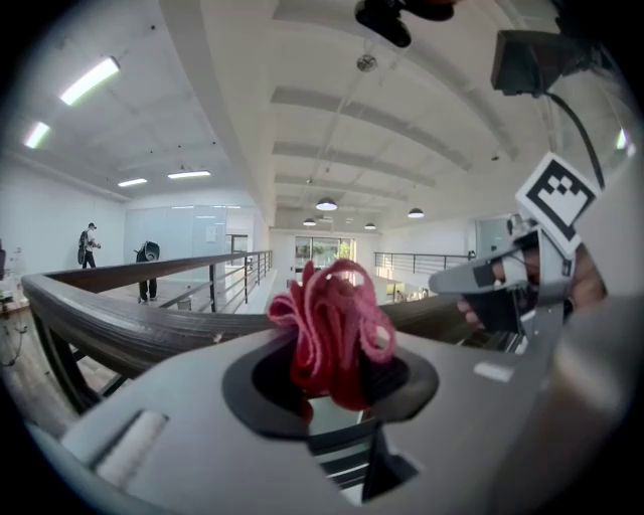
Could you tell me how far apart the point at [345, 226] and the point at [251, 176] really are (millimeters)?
5478mm

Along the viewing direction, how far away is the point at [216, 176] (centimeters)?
388.5cm

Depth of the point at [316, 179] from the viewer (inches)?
192.6in

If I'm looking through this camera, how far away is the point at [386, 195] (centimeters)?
560.2cm

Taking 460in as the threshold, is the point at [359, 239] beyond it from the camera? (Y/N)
N

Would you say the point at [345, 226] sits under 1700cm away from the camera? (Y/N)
Y

